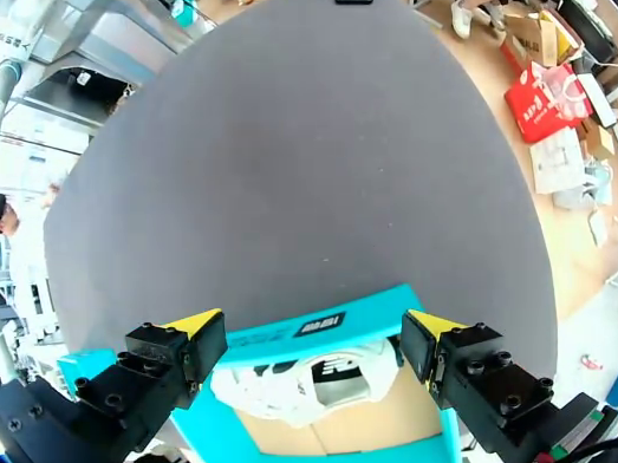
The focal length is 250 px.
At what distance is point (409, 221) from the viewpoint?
1.024 ft

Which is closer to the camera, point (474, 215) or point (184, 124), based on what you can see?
point (474, 215)

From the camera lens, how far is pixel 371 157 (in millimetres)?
326

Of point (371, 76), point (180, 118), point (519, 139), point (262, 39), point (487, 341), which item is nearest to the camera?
point (487, 341)

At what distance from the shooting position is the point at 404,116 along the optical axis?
0.313 meters

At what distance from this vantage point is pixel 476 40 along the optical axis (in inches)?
34.16

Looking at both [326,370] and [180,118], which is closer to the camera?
[326,370]

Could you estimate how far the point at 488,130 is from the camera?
0.914 feet

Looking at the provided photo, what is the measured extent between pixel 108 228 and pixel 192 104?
1.243 feet

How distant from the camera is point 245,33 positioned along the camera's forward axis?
390 millimetres

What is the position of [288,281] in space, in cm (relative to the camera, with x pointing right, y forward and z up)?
(-2.9, 35.4, -7.2)

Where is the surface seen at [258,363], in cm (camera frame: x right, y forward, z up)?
(-4.9, 21.5, -12.8)

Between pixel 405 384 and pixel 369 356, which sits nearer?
pixel 369 356

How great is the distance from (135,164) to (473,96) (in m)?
0.679

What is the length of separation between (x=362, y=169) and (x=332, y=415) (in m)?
0.387

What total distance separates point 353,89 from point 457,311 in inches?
14.16

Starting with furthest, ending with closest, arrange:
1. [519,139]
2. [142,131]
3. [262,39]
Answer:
[519,139] → [142,131] → [262,39]

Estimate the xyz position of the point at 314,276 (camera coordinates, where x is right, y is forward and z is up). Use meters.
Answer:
(0.008, 0.344, -0.063)

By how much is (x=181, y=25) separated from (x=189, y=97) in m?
0.706

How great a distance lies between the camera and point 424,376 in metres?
0.080

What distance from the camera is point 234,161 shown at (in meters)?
0.382

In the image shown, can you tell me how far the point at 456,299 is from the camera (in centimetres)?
29.2

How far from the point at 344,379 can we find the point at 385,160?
0.299 meters
